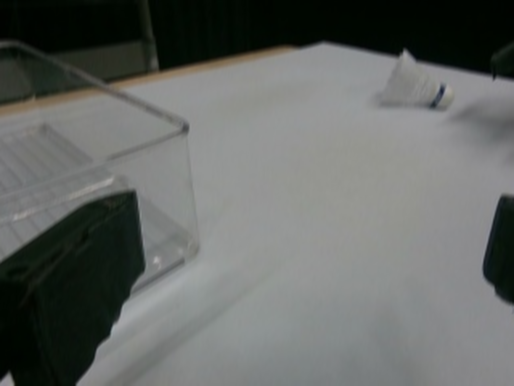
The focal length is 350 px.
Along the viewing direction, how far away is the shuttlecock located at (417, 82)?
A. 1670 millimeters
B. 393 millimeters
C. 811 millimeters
B.
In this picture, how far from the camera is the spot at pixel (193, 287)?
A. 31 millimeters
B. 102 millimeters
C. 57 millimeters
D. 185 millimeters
D.
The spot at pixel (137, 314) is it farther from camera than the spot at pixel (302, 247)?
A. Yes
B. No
B.
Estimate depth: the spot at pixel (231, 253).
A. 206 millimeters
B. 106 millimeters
A.
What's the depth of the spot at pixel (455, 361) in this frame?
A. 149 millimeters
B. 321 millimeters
A.
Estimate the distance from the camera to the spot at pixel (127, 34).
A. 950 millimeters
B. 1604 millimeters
B.
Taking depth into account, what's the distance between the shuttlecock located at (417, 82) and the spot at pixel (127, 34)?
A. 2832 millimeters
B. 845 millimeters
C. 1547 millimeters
C.
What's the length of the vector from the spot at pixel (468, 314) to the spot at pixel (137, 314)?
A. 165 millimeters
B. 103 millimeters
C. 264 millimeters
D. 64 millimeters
A.
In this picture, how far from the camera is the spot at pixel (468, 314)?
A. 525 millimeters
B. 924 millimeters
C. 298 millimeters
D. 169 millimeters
D.
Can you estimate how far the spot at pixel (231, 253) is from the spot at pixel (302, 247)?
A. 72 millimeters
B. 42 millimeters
B.
